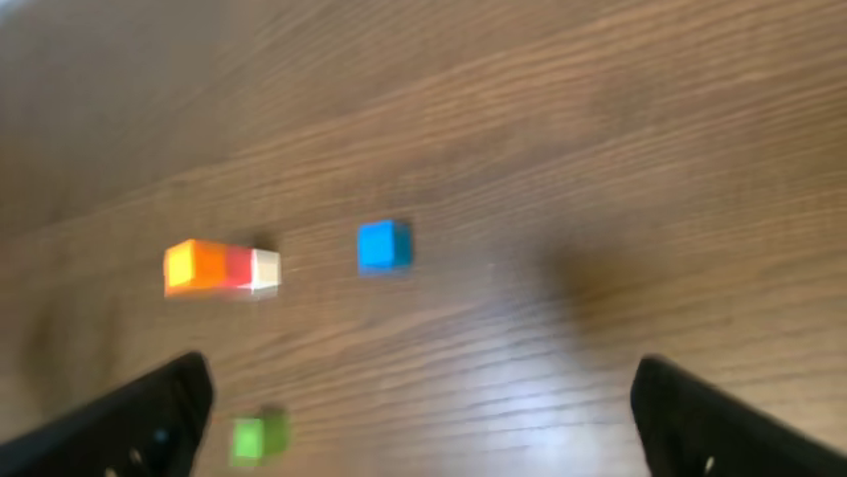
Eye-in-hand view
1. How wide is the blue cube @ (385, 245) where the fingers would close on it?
3.4 cm.
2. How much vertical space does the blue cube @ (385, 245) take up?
2.8 cm.
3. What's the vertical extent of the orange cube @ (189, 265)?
7.7 cm.
